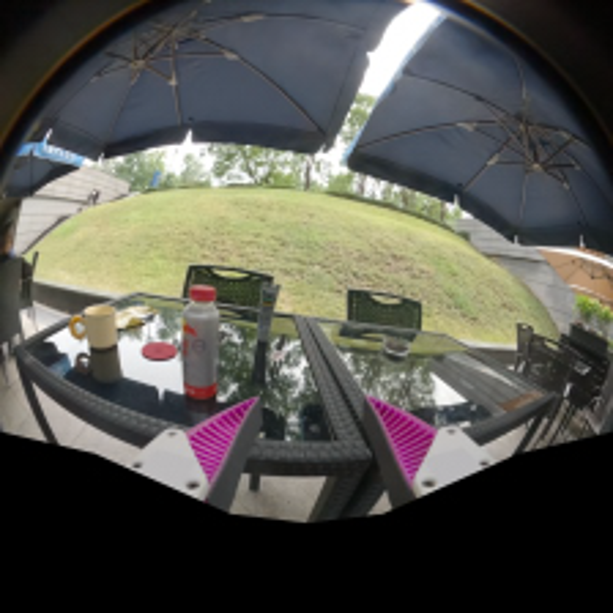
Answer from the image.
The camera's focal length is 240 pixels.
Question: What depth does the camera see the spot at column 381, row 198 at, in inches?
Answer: Estimated at 187.3 in.

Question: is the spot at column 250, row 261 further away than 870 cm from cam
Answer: no

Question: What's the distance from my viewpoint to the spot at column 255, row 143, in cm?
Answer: Around 163.6 cm.

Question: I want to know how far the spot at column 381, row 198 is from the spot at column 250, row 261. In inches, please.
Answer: 128.9 in or so.

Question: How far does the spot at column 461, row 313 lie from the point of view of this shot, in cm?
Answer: I'd say 380.0 cm.

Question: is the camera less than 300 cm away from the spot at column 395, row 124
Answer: yes

